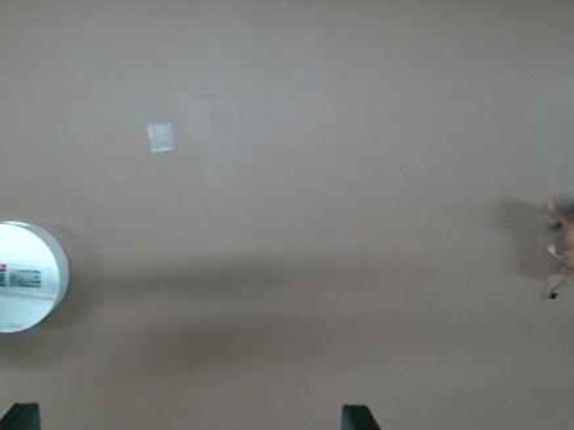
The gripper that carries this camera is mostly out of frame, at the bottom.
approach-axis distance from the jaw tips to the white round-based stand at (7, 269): 14.9 inches
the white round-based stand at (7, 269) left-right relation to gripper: left
